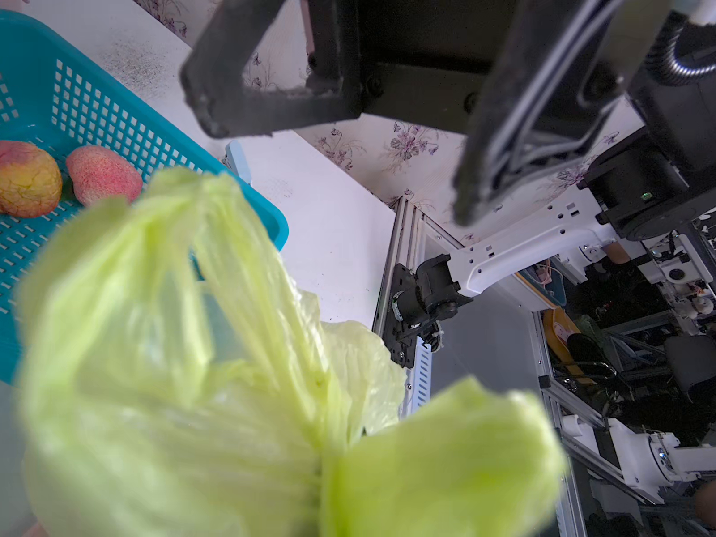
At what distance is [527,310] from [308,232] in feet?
2.459

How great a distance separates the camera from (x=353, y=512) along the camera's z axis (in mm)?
86

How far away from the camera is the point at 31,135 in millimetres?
340

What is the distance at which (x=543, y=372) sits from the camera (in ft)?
2.733

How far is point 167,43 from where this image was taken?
539 mm

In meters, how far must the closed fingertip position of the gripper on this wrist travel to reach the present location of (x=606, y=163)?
0.402

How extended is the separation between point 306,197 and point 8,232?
1.299 feet

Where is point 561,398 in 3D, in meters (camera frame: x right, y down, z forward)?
(0.530, 0.318, 0.811)

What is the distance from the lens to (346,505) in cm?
8.9

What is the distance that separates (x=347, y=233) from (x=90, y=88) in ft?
1.352

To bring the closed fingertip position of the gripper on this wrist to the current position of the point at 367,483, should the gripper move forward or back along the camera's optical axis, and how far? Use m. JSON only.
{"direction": "back", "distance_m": 0.027}

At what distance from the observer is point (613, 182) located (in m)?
0.340

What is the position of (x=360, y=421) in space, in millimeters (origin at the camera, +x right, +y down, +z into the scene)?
(1, 63, 134)

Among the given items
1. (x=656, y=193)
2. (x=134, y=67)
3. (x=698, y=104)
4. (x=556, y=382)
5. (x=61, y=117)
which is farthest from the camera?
(x=556, y=382)

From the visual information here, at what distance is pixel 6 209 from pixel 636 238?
2.109ft

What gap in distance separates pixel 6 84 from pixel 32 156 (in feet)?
0.336

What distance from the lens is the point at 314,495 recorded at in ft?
0.213

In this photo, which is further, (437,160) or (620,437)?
(620,437)

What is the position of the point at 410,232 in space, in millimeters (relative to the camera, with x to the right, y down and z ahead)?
(126, -82, 739)

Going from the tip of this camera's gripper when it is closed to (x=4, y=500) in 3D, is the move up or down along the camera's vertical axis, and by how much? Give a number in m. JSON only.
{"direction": "down", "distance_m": 0.122}

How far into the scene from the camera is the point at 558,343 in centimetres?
146.9

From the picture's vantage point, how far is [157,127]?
13.22 inches

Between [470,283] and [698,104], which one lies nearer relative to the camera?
[698,104]

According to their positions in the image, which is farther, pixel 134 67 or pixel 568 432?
pixel 568 432

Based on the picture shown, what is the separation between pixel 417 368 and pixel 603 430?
2.256 ft

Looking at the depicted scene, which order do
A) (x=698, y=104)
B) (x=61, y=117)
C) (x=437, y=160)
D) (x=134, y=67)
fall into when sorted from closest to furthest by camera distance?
1. (x=698, y=104)
2. (x=61, y=117)
3. (x=134, y=67)
4. (x=437, y=160)

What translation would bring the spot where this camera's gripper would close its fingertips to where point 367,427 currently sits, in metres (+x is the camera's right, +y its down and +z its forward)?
(0.007, 0.018, 0.042)
